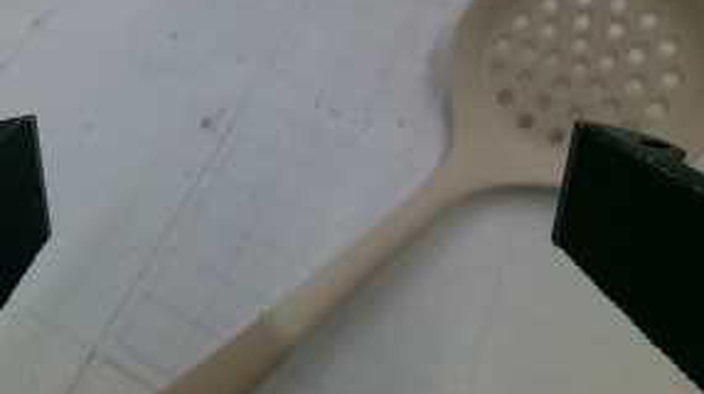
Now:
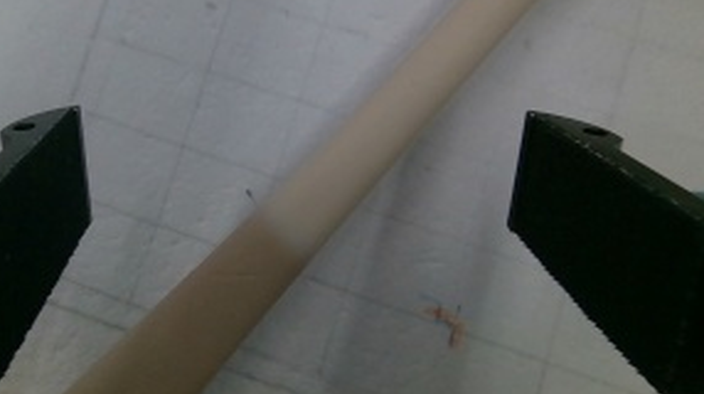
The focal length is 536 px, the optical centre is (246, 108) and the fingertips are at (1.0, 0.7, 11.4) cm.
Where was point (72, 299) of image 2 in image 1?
[133, 367]
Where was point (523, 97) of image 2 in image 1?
[438, 277]
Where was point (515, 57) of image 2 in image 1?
[434, 253]
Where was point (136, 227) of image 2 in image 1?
[185, 325]
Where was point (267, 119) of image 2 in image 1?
[277, 269]
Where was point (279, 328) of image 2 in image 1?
out of view
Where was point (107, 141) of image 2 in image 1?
[177, 268]
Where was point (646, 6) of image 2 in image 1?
[513, 233]
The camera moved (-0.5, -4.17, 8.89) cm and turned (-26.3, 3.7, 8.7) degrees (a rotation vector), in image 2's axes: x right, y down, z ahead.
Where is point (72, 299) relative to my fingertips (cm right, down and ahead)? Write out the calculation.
Match in image 1: (133, 367)
Lens distortion: small
Corrected for the turn = (133, 367) rotated by (26.3, -3.7, -8.7) degrees = (129, 120)
Shift in y = 120 - 299 = -179 px
Pixels from centre = 120 - 108 = 12 px
Depth = (focal length · move down - pixels from centre · move ahead) / shift = (536 · (-4.17) - 12 · 8.89) / (-179) = (-2235.12 - 106.68) / (-179) = -2341.8 / (-179) = 13.1 cm
Right of the camera = (x - centre x) · depth / focal length = (72 - 246) · 13.1 / 536 = -4.3 cm
Down from the camera = (y - centre y) · depth / focal length = (299 - 108) · 13.1 / 536 = 4.7 cm
From the fingertips = (right, down, depth) - fingertips = (-4.3, 4.7, 13.1) - (1.0, 0.7, 11.4) = (-5.3, 4.0, 1.7) cm
Would the fingertips close on that exact spot? no
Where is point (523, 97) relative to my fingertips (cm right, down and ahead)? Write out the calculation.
Match in image 1: (438, 277)
Lens distortion: small
Corrected for the turn = (438, 277) rotated by (26.3, -3.7, -8.7) degrees = (399, -2)
Shift in x = 399 - 523 = -124 px
Pixels from centre = 399 - 246 = 153 px
Depth = (focal length · move right - pixels from centre · move ahead) / shift = (536 · (-0.5) - 153 · 8.89) / (-124) = (-268 - 1360.17) / (-124) = -1628.17 / (-124) = 13.1 cm
Right of the camera = (x - centre x) · depth / focal length = (523 - 246) · 13.1 / 536 = 6.8 cm
Down from the camera = (y - centre y) · depth / focal length = (97 - 108) · 13.1 / 536 = -0.3 cm
From the fingertips = (right, down, depth) - fingertips = (6.8, -0.3, 13.1) - (1.0, 0.7, 11.4) = (5.8, -1.0, 1.7) cm
Would the fingertips close on that exact spot? no
